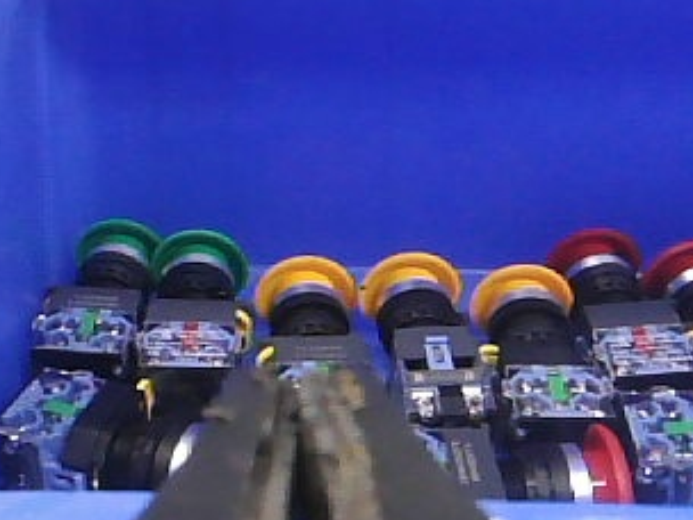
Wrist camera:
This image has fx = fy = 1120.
Input: Estimate the camera's range to the point at column 233, row 267. Round it. Reply in plain English.
Output: I'd estimate 17 in.
Input: Depth-wise, which is further back, the point at column 511, row 101 or the point at column 514, row 443? Reply in plain English.
Output: The point at column 511, row 101.
Input: Guess how far the point at column 559, row 327 is from the lens. Round it. Reply in plain English.
Output: Roughly 15 in from the viewpoint.
Input: Estimate the distance that separates the point at column 233, row 267 and the point at column 482, row 411. Round it. Reply in plain English.
Output: It comes to 5 in.
Input: In the actual world, the point at column 514, row 443 is how far from the point at column 559, row 327? Round it. Reply in plain English.
Output: approx 2 in
Input: Checking: how far is the point at column 657, row 334 from the point at column 511, row 101? Round it. Reply in plain English.
Output: I get 4 in.
Input: In this image, which is closer: the point at column 482, row 411 or the point at column 543, row 103? Reply in plain English.
Output: The point at column 482, row 411 is nearer.
Input: Report the depth value at the point at column 657, row 334. Round it. Reply in plain English.
Output: That's 16 in.
